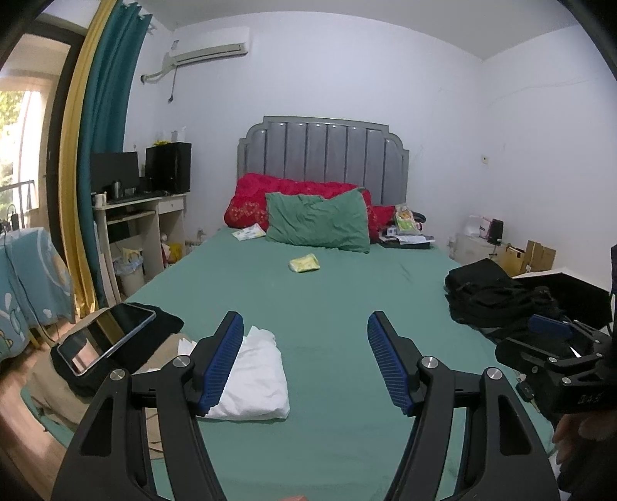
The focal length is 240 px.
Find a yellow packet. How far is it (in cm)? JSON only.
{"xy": [307, 263], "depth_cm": 95.9}
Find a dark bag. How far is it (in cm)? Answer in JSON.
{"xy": [482, 296], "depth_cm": 58.5}
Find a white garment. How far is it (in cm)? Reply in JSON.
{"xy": [255, 388], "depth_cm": 34.6}
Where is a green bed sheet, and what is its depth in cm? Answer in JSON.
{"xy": [339, 444], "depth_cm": 28.0}
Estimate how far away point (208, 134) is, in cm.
172.2
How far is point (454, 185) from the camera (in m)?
1.816
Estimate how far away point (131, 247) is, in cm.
148.1
